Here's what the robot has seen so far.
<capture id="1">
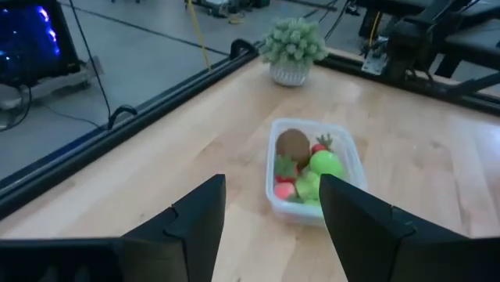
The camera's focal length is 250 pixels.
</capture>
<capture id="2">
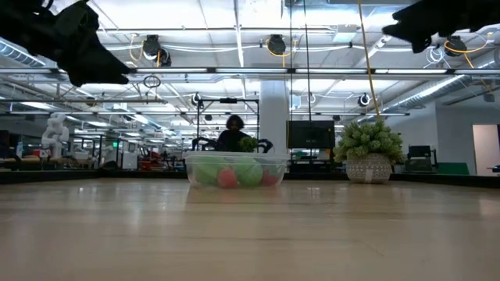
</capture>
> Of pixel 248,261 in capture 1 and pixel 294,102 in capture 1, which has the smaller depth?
pixel 248,261 in capture 1
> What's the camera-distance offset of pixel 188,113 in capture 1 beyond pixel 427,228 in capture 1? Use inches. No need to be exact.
16
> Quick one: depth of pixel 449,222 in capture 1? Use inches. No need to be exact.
13
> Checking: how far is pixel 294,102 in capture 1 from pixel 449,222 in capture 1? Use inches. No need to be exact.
13
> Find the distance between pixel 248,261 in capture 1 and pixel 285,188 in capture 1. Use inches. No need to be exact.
4
